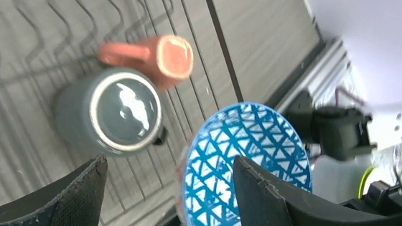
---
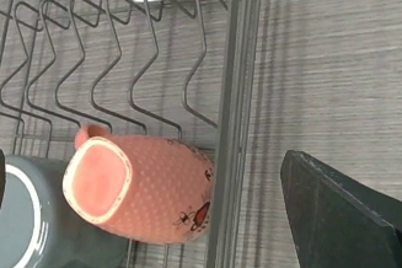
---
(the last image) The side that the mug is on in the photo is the left.
